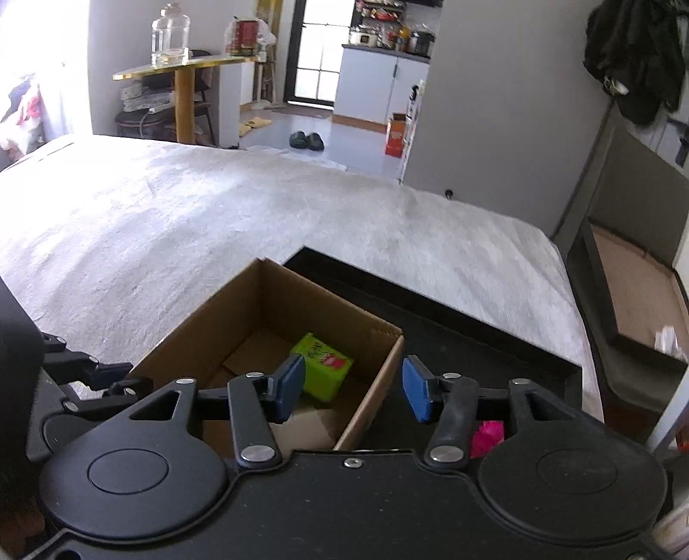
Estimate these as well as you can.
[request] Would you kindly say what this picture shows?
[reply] It shows a black gripper with blue fingertips near an open cardboard box and a black tray on a cloth-covered surface, in a room with a kitchen area behind.
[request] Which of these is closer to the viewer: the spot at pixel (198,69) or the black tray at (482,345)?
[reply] The black tray at (482,345) is in front.
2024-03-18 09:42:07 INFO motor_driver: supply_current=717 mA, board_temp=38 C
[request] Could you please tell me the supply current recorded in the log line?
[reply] The supply current recorded is 717 mA.
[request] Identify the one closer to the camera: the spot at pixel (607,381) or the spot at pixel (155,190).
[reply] It looks like the spot at pixel (607,381) is nearer.
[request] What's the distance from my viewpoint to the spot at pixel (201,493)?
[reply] 42 millimetres from the camera.
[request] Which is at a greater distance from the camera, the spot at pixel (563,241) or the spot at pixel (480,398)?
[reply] The spot at pixel (563,241) is deeper.
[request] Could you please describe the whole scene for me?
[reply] A black gripper with blue-tipped fingers is in front of an open cardboard box holding a small bright green packet, with a black tray beside it that has something pink in it. These sit on a surface covered with a pale, wrinkled cloth. Behind it are a small table with a clear glass jar, a pair of dark shoes on the floor, a kitchen area and some dark clothing hanging on the right.
